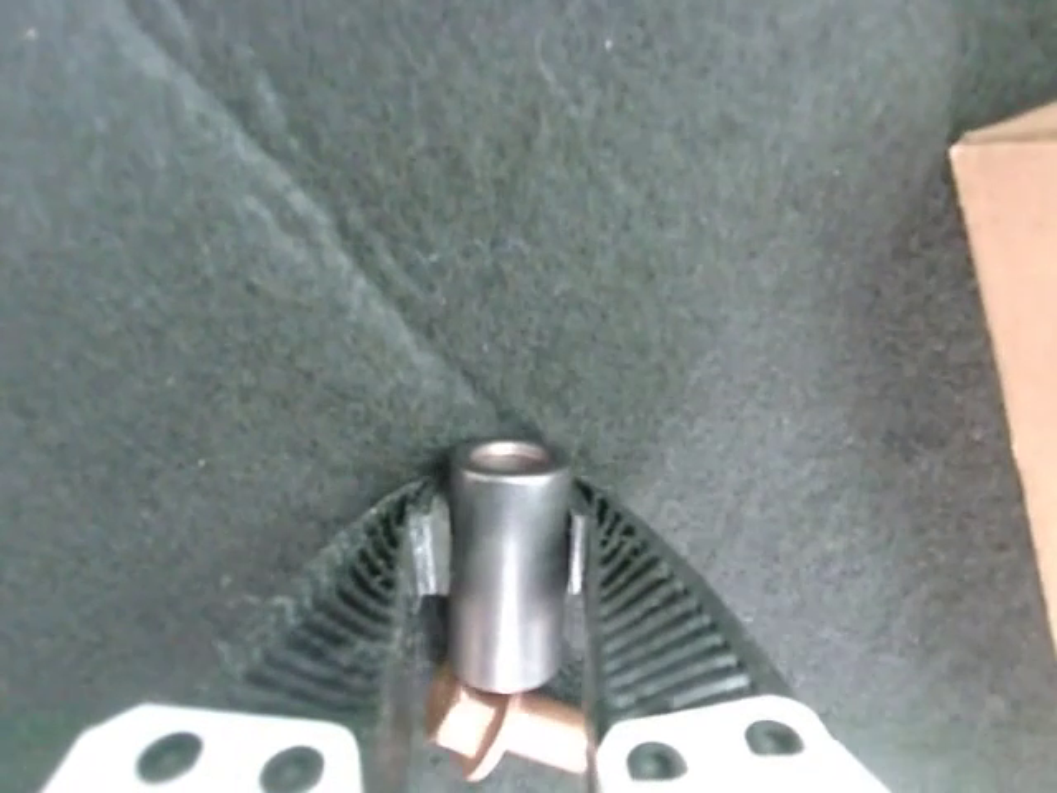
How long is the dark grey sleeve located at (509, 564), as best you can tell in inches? Approx. 1.7 inches
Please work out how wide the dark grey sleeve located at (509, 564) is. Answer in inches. Approx. 0.8 inches
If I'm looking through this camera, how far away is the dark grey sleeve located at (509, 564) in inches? Approx. 4.7 inches
